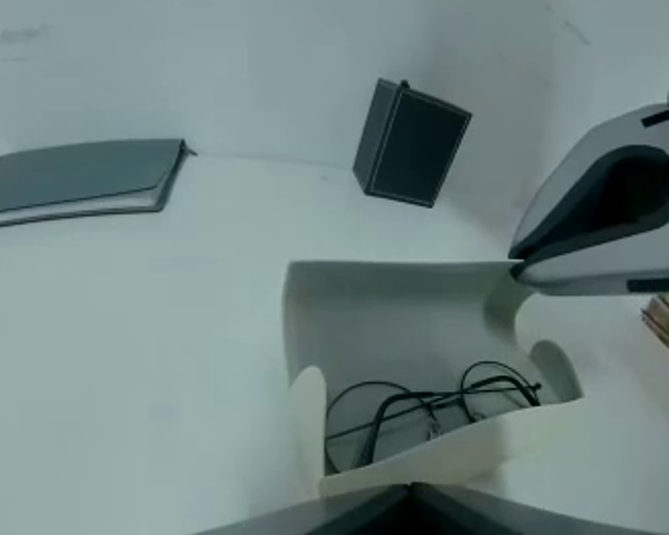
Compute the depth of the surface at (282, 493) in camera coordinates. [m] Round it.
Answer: roughly 0.11 meters
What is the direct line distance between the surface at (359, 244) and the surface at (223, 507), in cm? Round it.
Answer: roughly 22 centimeters
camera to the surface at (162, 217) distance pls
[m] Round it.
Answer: roughly 0.26 meters
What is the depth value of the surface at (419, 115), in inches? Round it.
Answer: roughly 12 inches
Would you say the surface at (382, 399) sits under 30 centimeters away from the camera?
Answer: yep
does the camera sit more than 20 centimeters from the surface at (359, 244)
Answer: yep
